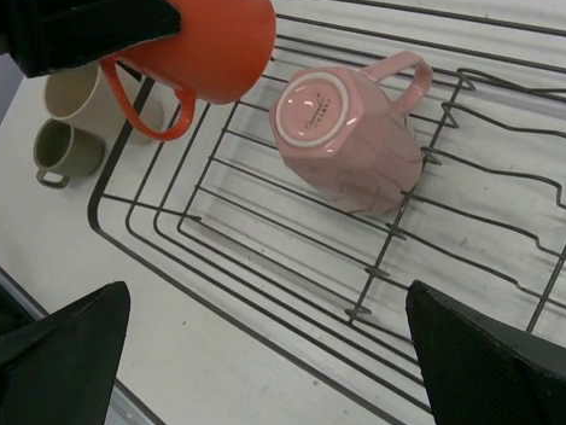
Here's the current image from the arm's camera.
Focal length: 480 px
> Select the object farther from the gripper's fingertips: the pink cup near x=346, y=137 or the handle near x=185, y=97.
the handle
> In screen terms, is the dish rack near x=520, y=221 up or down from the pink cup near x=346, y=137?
down
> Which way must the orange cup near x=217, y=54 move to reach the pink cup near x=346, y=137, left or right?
right
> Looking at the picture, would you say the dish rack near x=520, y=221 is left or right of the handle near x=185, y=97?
right
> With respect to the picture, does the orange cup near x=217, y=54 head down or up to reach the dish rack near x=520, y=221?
down
